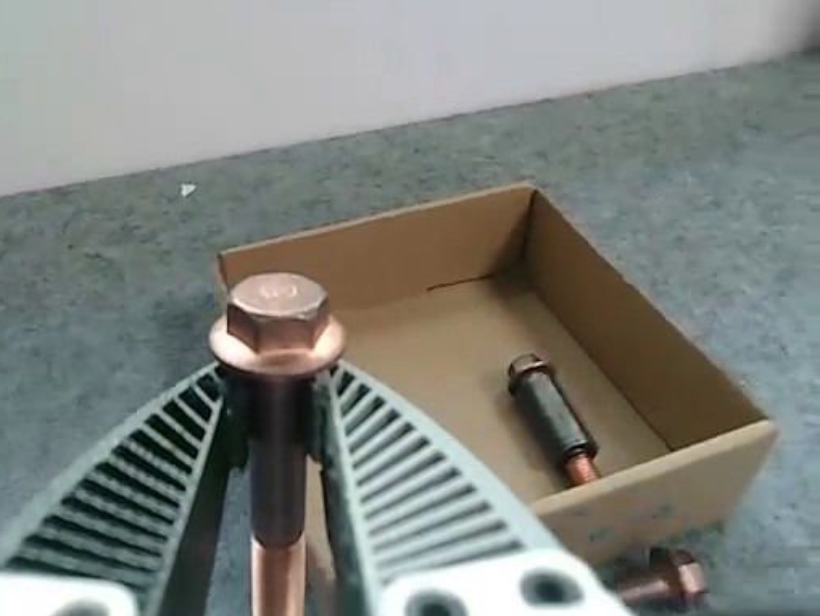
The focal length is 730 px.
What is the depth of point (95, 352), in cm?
34.3
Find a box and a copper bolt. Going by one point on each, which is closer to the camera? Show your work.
Box: at (450, 289), depth ~ 36.2 cm
Copper bolt: at (670, 581), depth ~ 23.5 cm
Depths: 23.5 < 36.2
Closer: copper bolt
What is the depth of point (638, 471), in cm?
22.0
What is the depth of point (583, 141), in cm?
46.5
